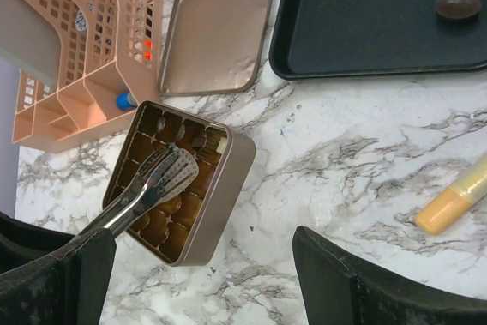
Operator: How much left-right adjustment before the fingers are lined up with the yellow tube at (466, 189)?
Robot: right: 21.8 centimeters
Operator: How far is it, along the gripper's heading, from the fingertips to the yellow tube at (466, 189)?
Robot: 9.9 centimeters
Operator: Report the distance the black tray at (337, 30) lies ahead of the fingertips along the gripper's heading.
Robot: 31.1 centimeters
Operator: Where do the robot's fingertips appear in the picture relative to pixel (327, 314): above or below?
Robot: above
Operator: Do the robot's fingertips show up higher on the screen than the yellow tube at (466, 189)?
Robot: no
